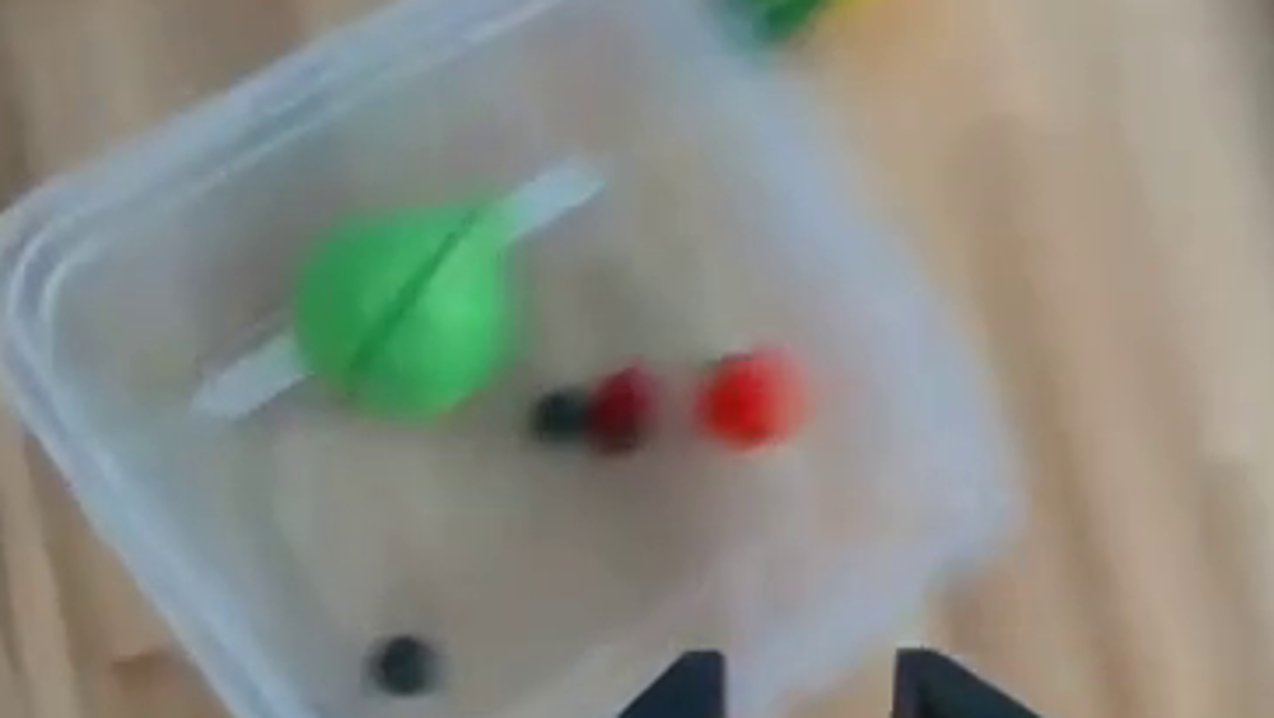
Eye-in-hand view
Query: From what you can see on screen, is the green ball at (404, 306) up or down from the dark berry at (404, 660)?
Result: Up
Query: Left or right: in which direction does the green ball need to move to be horizontally centred, with the camera kept still?
Result: Right
Query: Quick check: is the green ball too wide for fingers that open to 3.5 inches? (Y/N)
Result: N
